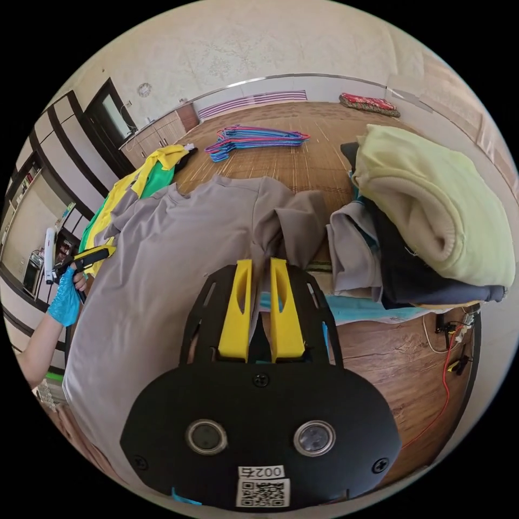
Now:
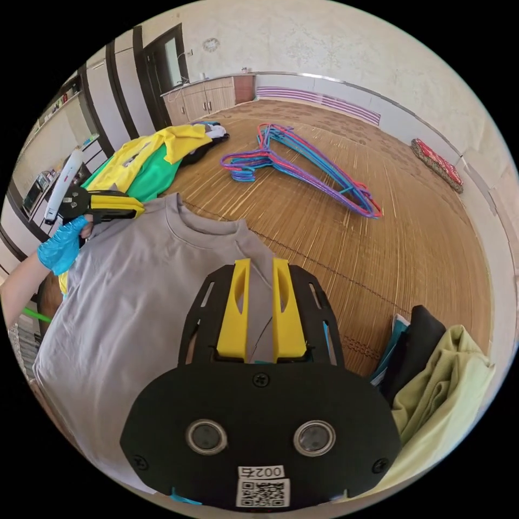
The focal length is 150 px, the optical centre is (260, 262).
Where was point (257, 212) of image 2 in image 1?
[237, 166]
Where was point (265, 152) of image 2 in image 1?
[228, 139]
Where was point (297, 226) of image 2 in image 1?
[263, 162]
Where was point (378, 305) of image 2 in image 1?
[333, 173]
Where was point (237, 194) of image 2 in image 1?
[221, 165]
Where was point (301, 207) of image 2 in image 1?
[262, 156]
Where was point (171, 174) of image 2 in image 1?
[170, 176]
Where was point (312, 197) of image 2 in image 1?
[267, 150]
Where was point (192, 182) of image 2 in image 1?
[188, 174]
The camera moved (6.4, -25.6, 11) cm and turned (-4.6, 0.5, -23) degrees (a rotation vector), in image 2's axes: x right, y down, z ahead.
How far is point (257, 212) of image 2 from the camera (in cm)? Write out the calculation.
Match in image 1: (237, 166)
Lens distortion: too large to triangulate
Depth by eye ≈ 30.5 cm
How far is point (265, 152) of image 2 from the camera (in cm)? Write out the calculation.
Match in image 1: (228, 139)
Lens distortion: too large to triangulate
Depth by eye ≈ 32.4 cm
